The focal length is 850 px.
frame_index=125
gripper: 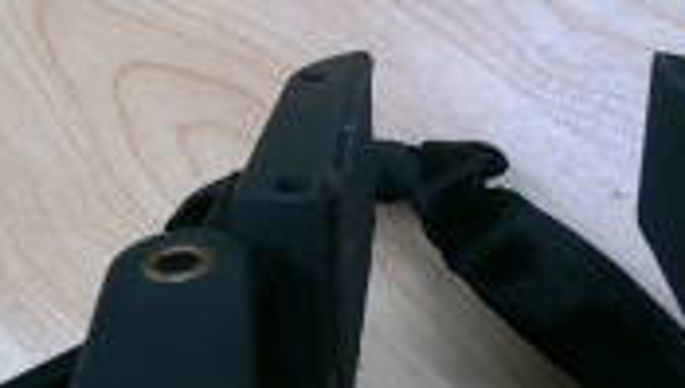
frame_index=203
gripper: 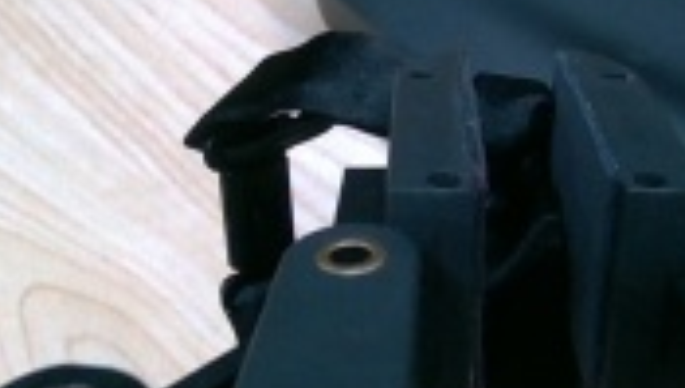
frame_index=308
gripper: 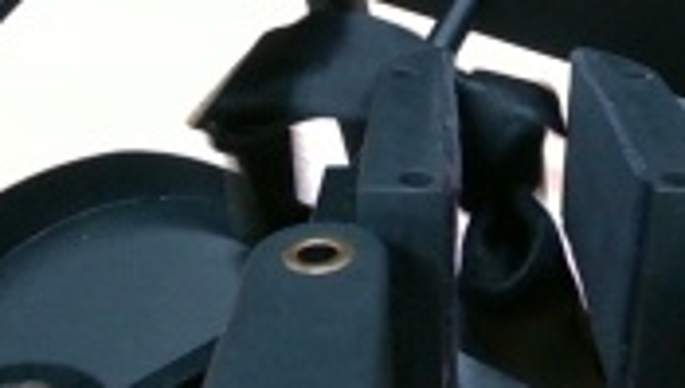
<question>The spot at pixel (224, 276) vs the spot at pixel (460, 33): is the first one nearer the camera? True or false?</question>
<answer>False</answer>
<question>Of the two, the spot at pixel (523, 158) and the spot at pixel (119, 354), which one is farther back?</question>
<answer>The spot at pixel (119, 354)</answer>
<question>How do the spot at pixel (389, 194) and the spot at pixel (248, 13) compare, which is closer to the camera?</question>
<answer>The spot at pixel (389, 194)</answer>
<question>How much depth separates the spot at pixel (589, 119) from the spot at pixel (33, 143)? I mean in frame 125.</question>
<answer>2.6 centimeters</answer>
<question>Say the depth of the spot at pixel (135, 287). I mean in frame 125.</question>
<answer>7.1 centimeters</answer>
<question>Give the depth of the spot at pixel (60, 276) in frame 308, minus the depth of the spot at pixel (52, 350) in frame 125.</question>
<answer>17.0 centimeters</answer>
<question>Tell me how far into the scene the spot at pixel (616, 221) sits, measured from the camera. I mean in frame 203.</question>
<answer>7.6 centimeters</answer>
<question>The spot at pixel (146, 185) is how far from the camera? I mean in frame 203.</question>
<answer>25.3 centimeters</answer>
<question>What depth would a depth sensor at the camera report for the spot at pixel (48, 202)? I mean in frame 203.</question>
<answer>25.5 centimeters</answer>
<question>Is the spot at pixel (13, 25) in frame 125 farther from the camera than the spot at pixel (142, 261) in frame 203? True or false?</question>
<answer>False</answer>
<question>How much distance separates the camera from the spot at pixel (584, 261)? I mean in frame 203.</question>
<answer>8.4 centimeters</answer>
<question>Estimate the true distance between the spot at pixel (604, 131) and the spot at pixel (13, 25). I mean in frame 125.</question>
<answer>12.6 centimeters</answer>
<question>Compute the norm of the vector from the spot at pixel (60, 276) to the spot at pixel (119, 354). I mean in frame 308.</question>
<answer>4.1 centimeters</answer>
